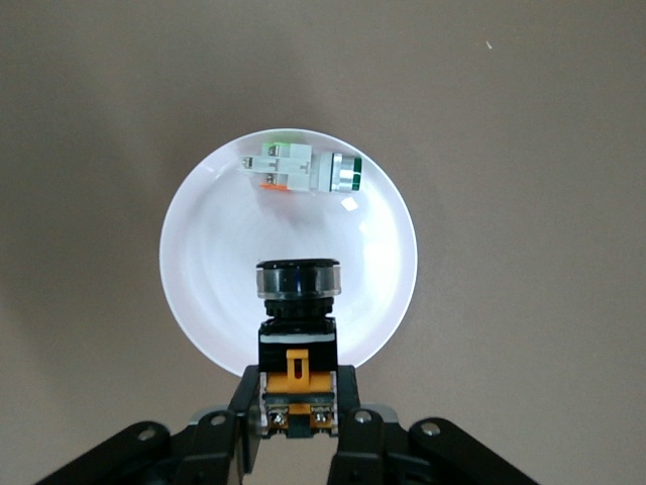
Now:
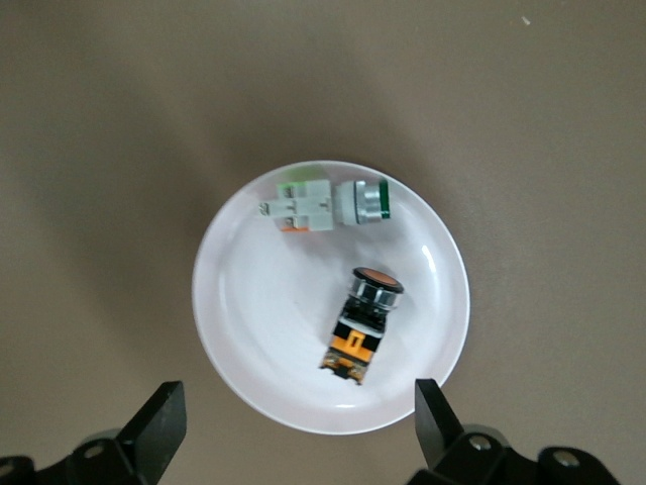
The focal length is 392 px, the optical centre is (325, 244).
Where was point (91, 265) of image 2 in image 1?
[50, 199]
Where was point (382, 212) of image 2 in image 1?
[353, 184]
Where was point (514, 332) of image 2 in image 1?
[448, 307]
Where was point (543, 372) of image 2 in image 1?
[468, 343]
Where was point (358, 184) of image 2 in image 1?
[336, 157]
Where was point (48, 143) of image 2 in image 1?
[22, 67]
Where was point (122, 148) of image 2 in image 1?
[106, 87]
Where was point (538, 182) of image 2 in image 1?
[483, 180]
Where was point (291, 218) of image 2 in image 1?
[271, 175]
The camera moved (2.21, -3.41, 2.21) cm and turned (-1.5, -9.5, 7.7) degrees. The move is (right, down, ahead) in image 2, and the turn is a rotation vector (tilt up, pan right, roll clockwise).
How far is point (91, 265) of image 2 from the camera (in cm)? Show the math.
In image 1: (50, 199)
Lens distortion: small
Without the rotation = (50, 199) rotated by (1.5, 9.5, -7.7) degrees = (133, 223)
Parallax in x = 133 - 91 = 42 px
Pixels from centre = 133 - 325 = -192 px
Depth = (focal length · move right - pixels from centre · move ahead) / parallax = (392 · 2.21 - (-192) · 2.21) / 42 = (866.32 - (-424.32)) / 42 = 1290.64 / 42 = 30.7 cm
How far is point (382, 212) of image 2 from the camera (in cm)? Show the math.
In image 1: (353, 184)
Lens distortion: small
Without the rotation = (353, 184) rotated by (1.5, 9.5, -7.7) degrees = (410, 164)
Parallax in y = 164 - 212 = -48 px
Pixels from centre = 164 - 244 = -80 px
Depth = (focal length · move down - pixels from centre · move ahead) / parallax = (392 · (-3.41) - (-80) · 2.21) / (-48) = (-1336.72 - (-176.8)) / (-48) = -1159.92 / (-48) = 24.2 cm
